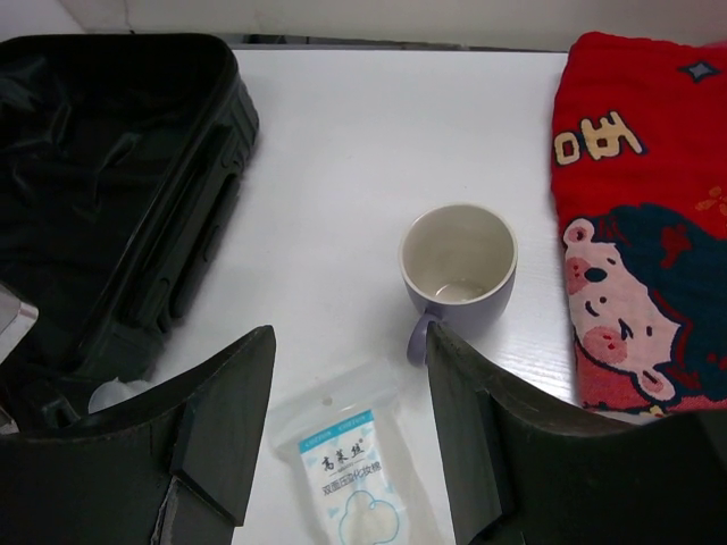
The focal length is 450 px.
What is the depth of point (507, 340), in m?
0.373
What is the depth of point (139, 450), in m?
0.062
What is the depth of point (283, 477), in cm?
36.0
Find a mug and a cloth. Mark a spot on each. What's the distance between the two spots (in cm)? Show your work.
Mug: pixel (458, 252), depth ≈ 35.9 cm
Cloth: pixel (640, 169), depth ≈ 38.8 cm
Offset in the image plane ≈ 18.1 cm
Depth offset = 38.8 − 35.9 = 2.9 cm
Total distance = √(offset in the image plane² + depth offset²) = √(18.1² + 2.9²) = 18.3 cm
